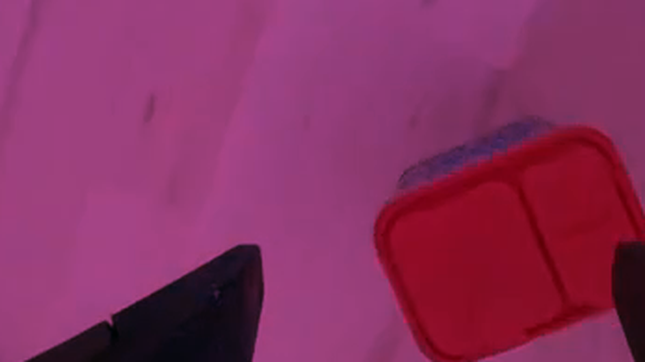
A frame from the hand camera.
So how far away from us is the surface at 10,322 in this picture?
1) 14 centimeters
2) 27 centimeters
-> 2
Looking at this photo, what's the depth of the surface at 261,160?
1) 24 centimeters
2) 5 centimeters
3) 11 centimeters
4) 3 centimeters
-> 1
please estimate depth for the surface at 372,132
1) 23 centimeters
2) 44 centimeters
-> 1
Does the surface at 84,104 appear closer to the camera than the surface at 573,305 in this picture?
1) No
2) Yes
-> 1
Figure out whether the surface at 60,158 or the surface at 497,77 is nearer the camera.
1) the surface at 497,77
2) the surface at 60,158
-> 1
